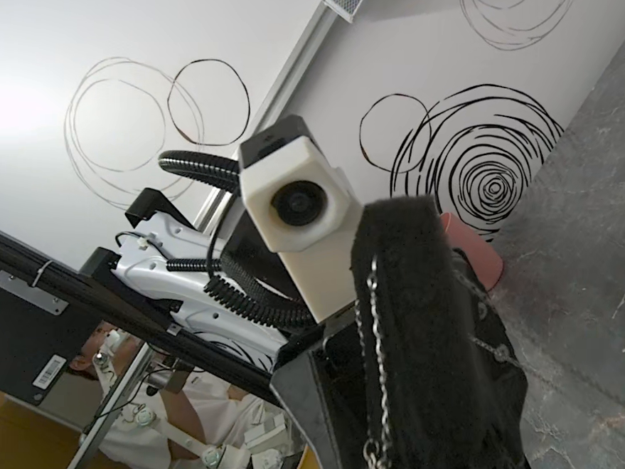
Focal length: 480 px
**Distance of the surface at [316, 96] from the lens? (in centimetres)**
About 75.9 cm from the camera.

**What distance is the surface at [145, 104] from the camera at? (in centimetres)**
The camera is 78.0 cm from the surface at [145, 104].

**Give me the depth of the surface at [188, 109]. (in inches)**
It's roughly 30.5 in from the lens.

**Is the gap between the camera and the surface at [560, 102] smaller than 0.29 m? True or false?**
false

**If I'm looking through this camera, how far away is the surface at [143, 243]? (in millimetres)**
The surface at [143, 243] sits about 455 mm away.

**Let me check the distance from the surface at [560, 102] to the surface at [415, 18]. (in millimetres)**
Close to 272 mm.

